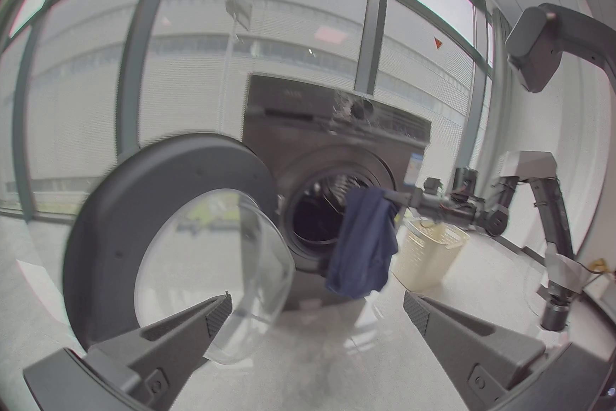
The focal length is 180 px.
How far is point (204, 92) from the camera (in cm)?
91.0
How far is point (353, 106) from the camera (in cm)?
43.6
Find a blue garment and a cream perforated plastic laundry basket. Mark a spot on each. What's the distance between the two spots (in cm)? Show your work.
Blue garment: pixel (364, 250), depth ≈ 44.3 cm
Cream perforated plastic laundry basket: pixel (431, 246), depth ≈ 78.2 cm
Difference in the image plane ≈ 44.6 cm
Depth difference = 78.2 - 44.3 = 33.9 cm
Distance = √(difference in the image plane² + depth difference²) = √(44.6² + 33.9²) = 56.0 cm
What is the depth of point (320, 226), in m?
0.745
